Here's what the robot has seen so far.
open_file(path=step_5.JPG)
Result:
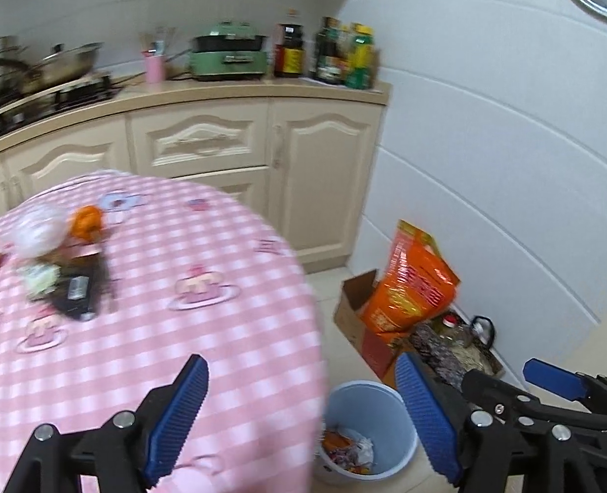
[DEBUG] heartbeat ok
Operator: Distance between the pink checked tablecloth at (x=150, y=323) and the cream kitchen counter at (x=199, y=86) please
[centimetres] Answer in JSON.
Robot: {"answer_cm": 74.7}
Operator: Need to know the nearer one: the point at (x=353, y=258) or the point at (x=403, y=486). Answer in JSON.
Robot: {"answer": "point at (x=403, y=486)"}
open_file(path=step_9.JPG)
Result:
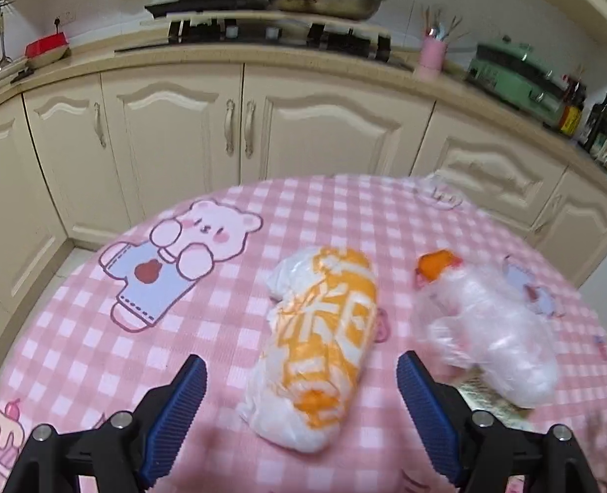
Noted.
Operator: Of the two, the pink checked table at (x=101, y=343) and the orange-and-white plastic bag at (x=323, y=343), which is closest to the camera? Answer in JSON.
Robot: {"answer": "orange-and-white plastic bag"}
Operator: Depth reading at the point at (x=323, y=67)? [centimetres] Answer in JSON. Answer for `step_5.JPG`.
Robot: {"answer_cm": 95.5}
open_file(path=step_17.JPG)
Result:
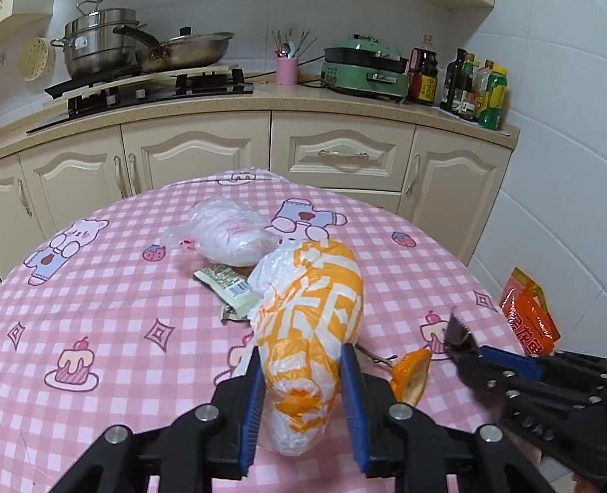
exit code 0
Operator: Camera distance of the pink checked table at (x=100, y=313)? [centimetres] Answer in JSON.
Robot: {"answer_cm": 21.8}
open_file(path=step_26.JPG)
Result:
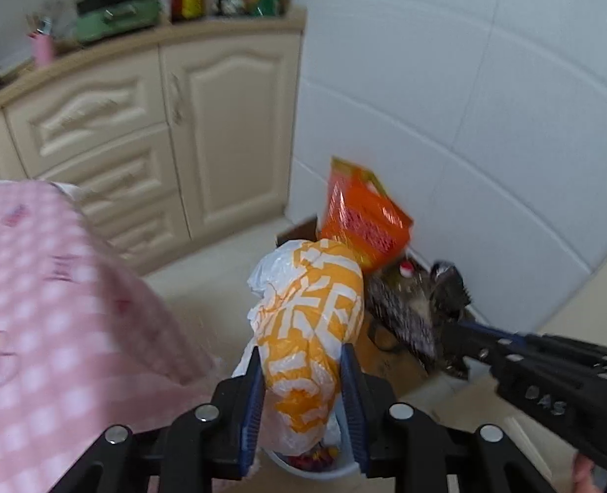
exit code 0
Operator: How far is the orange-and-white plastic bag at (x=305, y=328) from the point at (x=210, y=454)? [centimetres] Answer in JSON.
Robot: {"answer_cm": 6.9}
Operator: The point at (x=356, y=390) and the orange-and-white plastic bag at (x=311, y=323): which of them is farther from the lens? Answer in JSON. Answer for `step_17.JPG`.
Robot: {"answer": "orange-and-white plastic bag at (x=311, y=323)"}
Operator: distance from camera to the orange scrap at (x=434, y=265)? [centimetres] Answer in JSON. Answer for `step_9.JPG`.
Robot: {"answer_cm": 22.3}
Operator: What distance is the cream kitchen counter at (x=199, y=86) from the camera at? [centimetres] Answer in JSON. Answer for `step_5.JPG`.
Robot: {"answer_cm": 72.8}
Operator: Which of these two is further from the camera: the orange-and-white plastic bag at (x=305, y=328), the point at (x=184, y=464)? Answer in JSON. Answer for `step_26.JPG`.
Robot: {"answer": "orange-and-white plastic bag at (x=305, y=328)"}
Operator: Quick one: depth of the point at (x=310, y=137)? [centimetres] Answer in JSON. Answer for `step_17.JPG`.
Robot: {"answer_cm": 77.8}
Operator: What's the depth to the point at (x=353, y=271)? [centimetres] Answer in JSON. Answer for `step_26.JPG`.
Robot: {"answer_cm": 15.4}
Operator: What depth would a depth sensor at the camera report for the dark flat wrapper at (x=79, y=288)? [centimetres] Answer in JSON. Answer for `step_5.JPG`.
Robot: {"answer_cm": 20.1}
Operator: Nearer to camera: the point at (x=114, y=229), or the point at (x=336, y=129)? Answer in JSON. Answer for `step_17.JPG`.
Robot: {"answer": "point at (x=114, y=229)"}
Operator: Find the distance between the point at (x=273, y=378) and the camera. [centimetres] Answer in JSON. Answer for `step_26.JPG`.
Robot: {"answer_cm": 10.9}
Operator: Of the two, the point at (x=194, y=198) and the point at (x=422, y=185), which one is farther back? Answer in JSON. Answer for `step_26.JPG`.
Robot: {"answer": "point at (x=194, y=198)"}
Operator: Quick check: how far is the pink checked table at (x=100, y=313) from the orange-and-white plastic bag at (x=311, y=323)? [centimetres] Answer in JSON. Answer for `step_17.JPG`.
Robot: {"answer_cm": 20.6}
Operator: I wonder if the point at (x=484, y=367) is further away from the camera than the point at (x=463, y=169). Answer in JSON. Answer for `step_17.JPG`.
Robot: {"answer": false}
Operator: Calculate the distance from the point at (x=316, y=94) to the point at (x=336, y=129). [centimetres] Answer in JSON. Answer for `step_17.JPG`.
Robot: {"answer_cm": 14.4}
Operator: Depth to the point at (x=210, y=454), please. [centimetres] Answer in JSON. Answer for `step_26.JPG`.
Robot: {"answer_cm": 6.0}
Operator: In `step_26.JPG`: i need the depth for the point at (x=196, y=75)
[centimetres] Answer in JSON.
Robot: {"answer_cm": 66.9}
